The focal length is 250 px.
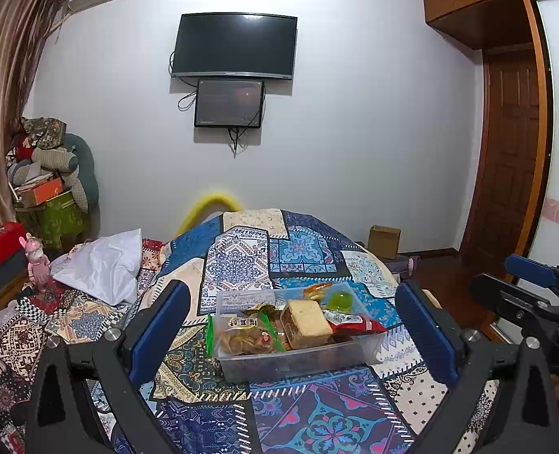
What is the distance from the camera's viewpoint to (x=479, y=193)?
164.1 cm

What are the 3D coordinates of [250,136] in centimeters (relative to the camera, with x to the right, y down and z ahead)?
(-18.2, -54.5, 142.8)

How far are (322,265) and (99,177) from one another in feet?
5.176

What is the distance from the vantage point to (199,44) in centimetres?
110.0

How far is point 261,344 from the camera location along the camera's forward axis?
311mm

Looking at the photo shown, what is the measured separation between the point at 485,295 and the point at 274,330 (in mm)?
299

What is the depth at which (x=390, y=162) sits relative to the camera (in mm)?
1601

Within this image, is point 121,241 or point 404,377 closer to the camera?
point 404,377

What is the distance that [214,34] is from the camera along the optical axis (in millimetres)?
1088

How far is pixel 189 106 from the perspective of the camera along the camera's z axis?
1.309m

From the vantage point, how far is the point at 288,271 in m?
0.666

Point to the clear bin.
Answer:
(301, 362)

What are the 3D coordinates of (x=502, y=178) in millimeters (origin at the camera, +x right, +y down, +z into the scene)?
(1763, -350, 1349)

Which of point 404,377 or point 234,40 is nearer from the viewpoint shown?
point 404,377

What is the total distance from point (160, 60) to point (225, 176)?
89.0cm

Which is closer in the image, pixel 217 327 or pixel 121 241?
pixel 217 327

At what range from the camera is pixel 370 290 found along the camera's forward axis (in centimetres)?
58.2

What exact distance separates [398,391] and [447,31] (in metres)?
2.368
